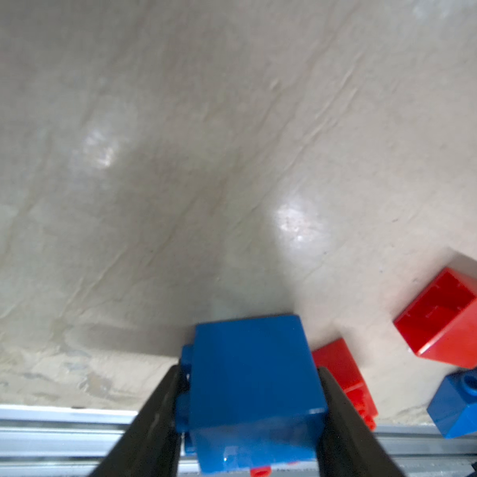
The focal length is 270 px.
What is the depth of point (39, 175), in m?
0.063
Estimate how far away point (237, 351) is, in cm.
8.9
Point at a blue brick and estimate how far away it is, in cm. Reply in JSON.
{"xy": [257, 398], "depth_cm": 7.8}
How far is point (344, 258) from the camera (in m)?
0.093
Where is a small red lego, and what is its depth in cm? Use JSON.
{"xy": [461, 318], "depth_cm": 9.6}
